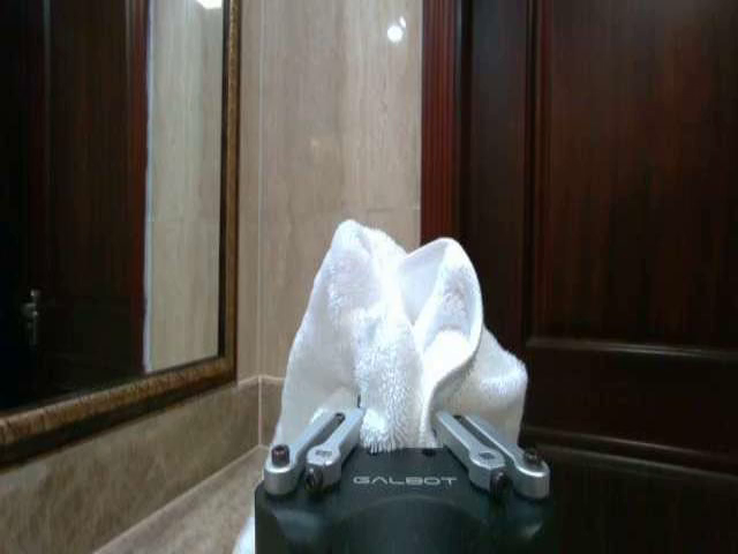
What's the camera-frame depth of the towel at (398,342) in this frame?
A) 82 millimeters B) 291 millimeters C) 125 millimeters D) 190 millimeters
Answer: D)
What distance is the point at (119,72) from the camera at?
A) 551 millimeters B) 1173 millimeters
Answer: B)
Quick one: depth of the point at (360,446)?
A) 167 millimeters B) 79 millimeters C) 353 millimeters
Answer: A)
